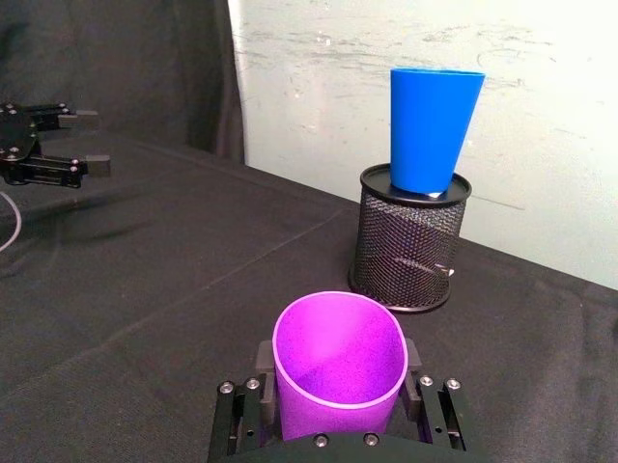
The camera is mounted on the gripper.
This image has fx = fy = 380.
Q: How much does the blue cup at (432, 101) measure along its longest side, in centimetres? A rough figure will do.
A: 8 centimetres.
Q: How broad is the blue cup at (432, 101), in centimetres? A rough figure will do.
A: 5 centimetres.
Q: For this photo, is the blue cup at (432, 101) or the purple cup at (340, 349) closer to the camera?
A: The purple cup.
